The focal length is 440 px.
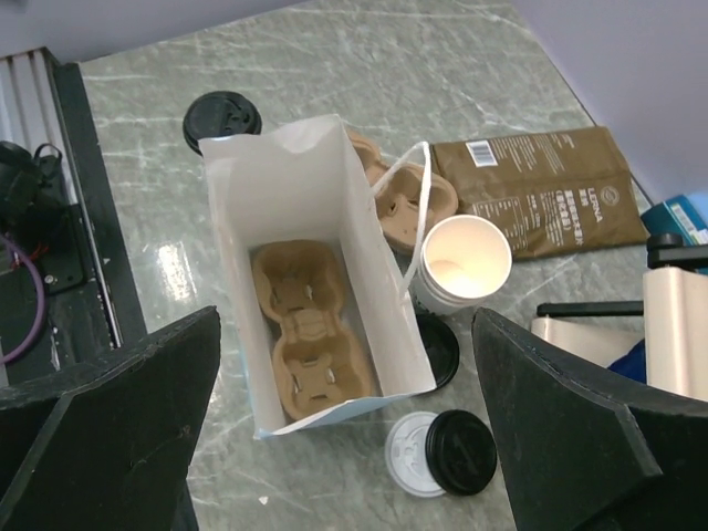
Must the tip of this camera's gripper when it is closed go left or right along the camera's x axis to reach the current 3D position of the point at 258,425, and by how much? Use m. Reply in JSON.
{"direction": "left", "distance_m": 0.057}

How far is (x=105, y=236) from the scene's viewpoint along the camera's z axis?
572 mm

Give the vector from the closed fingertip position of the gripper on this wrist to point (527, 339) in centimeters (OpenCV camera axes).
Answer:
(4.7, 0.1, -3.8)

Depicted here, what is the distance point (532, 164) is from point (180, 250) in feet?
1.615

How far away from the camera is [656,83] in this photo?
1.856 ft

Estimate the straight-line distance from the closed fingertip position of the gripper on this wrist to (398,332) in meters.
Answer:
0.180

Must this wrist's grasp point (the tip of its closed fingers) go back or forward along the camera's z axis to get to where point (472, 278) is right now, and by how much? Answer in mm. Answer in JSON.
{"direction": "forward", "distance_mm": 282}

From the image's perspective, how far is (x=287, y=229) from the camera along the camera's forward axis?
1.572 ft

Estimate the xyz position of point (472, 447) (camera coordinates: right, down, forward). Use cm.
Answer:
(12.2, 20.4, 47.8)

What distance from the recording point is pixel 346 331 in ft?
1.653

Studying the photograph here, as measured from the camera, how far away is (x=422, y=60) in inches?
27.34

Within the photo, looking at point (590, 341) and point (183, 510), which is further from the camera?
point (590, 341)

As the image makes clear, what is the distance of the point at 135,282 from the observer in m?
0.552

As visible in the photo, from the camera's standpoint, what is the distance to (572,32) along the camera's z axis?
2.154ft

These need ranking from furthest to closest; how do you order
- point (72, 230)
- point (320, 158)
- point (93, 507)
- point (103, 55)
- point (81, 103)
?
point (103, 55) → point (81, 103) → point (72, 230) → point (320, 158) → point (93, 507)

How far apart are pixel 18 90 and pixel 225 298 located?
458mm

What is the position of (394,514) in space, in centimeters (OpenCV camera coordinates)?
(3.5, 28.0, 47.9)

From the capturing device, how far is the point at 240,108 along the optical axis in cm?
50.5

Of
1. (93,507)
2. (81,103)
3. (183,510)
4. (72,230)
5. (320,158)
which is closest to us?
(93,507)

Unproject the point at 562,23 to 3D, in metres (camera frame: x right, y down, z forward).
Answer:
(0.310, -0.371, 0.668)

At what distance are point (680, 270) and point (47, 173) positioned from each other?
0.732m

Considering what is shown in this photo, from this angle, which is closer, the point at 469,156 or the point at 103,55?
the point at 469,156

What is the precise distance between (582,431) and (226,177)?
12.56 inches

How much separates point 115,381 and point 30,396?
0.048 feet

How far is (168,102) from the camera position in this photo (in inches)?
25.38

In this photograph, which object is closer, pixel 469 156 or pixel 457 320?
pixel 457 320

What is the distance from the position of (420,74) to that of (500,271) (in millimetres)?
400
